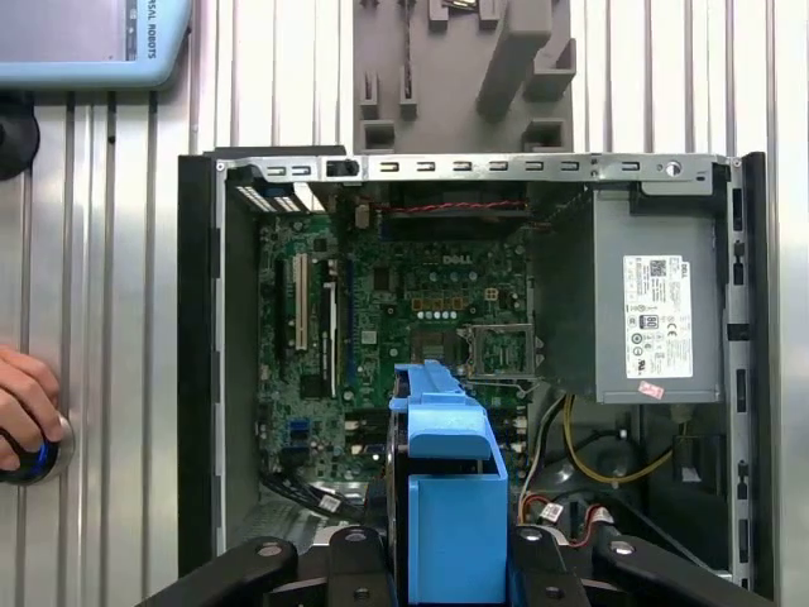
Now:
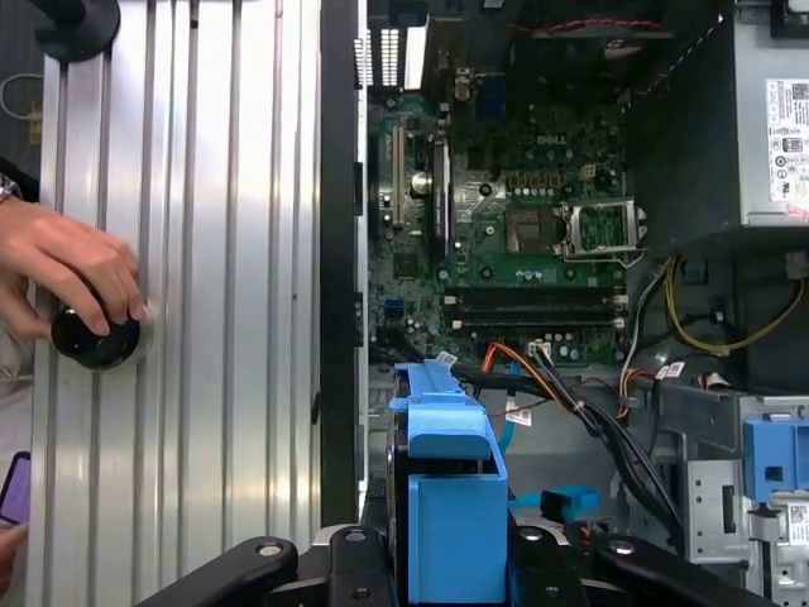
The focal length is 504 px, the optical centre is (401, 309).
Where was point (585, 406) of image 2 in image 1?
hidden
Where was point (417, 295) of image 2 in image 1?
[323, 415]
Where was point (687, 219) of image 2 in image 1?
[567, 368]
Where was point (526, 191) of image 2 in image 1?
[429, 314]
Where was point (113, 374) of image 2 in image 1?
[36, 487]
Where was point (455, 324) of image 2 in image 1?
[354, 449]
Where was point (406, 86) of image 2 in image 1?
[311, 210]
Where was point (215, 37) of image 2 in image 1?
[131, 155]
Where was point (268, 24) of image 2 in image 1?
[183, 141]
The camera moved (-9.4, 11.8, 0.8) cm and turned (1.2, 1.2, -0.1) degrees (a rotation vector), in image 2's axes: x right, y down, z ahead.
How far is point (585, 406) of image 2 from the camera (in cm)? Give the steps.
Same point in image 1: hidden, so can't triangulate
Depth by eye ≈ 38.7 cm
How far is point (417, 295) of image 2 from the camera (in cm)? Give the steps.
Same point in image 1: (323, 415)
Lens distortion: small
Without the rotation = (323, 415) rotated by (-1.2, -1.2, 0.1) degrees = (312, 426)
Disparity in y = 426 − 295 = 131 px
Pixels from centre = 426 − 309 = 117 px
Depth = (focal length × move down − pixels from centre × move ahead) / disparity = (504 × 11.8 − 117 × 0.8) / 131 = (5947.2 − 93.6) / 131 = 5853.6 / 131 = 44.7 cm
